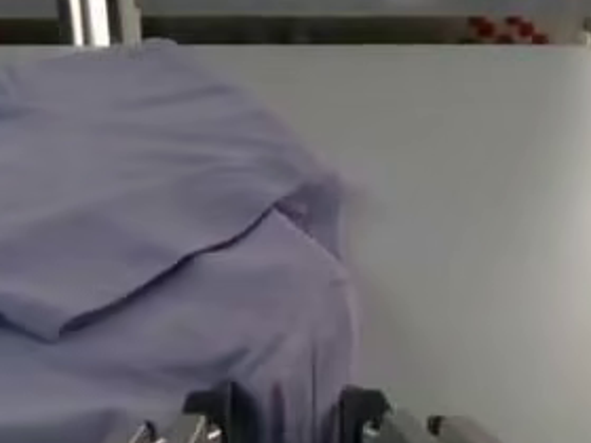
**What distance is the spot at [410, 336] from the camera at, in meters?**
Approx. 0.279 m.

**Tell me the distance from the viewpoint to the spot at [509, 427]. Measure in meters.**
Approx. 0.241 m.

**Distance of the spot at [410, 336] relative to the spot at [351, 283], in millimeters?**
Approx. 37 mm.

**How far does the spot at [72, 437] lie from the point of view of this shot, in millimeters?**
Approx. 241 mm.

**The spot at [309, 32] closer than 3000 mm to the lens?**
Yes.

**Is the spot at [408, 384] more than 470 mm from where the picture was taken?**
No.

